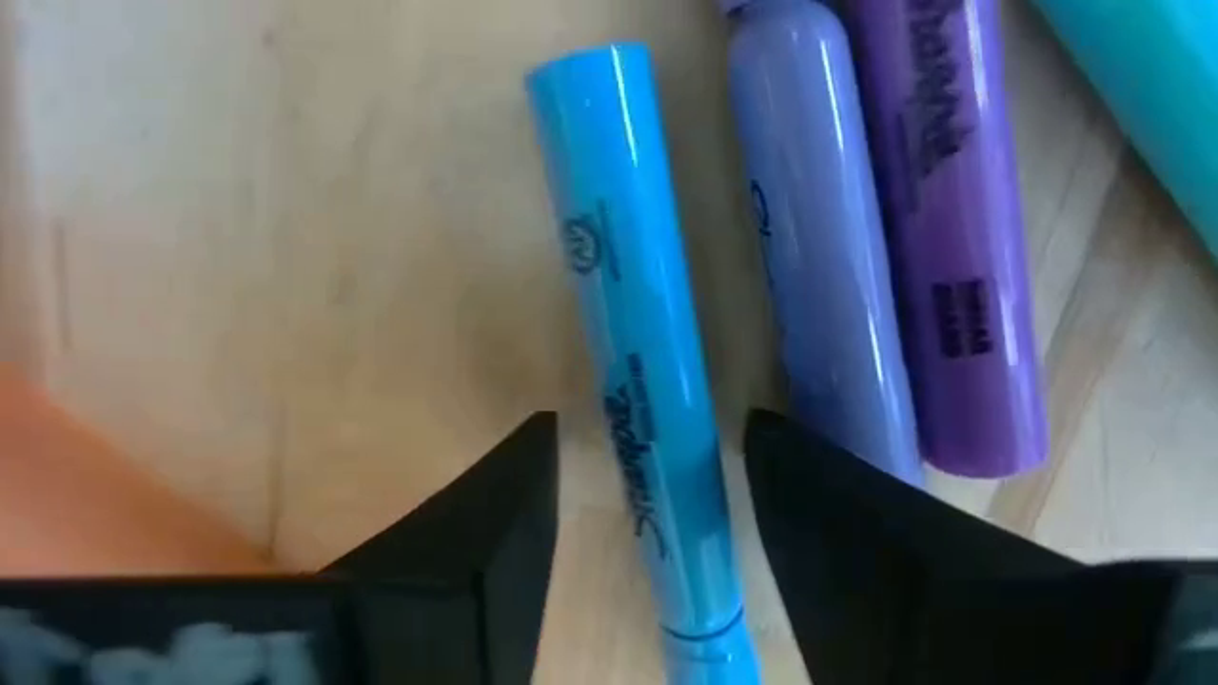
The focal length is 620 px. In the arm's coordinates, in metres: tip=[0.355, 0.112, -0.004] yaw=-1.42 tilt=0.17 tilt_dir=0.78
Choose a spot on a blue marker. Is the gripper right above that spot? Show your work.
Blue marker: at (640, 419)
Spot straight below the gripper: (665, 444)
Gap right in the image ≈ -0.004 m
Gap up in the image ≈ 0.011 m
Image right, in the arm's axes = (cos(yaw), sin(yaw)) = (cos(-1.42), sin(-1.42)) = (0.150, -0.989)
Image up, in the arm's axes = (-sin(yaw), cos(yaw)) = (0.989, 0.150)
Move = gap right * image right + gap up * image up = -0.004 * (0.150, -0.989) + 0.011 * (0.989, 0.150) = (0.010, 0.006) m
Goal = tip + move = (0.355, 0.112) + (0.010, 0.006) = (0.365, 0.118) m
Length of the move = sqrt(0.010^2 + 0.006^2) = 0.012 m
Lined up (within 0.02 m)? 0.012 < 0.02, so yes
